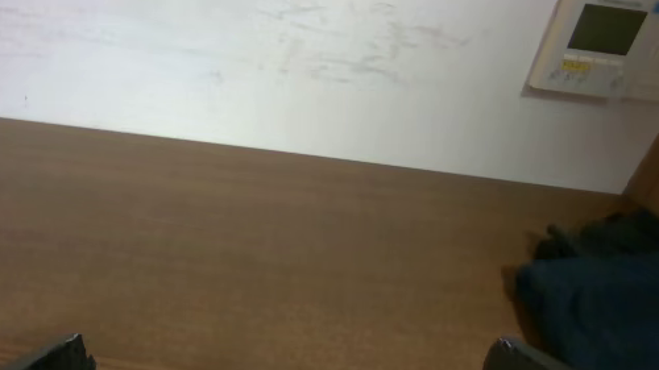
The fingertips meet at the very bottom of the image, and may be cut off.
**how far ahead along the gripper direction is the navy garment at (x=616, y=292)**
0.232 meters

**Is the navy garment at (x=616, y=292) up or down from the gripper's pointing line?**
Down

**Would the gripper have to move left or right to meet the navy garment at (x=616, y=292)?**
Right

